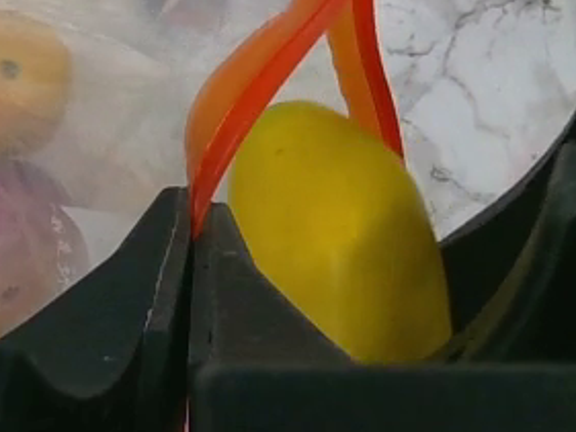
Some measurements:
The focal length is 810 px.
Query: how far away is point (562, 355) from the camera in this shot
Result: approximately 12.5 cm
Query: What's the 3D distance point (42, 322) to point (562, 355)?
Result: approximately 7.7 cm
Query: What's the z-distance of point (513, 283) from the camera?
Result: approximately 13.1 cm
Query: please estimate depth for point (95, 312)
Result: approximately 8.9 cm
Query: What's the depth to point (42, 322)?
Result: approximately 8.6 cm
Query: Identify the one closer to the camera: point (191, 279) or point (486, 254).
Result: point (191, 279)
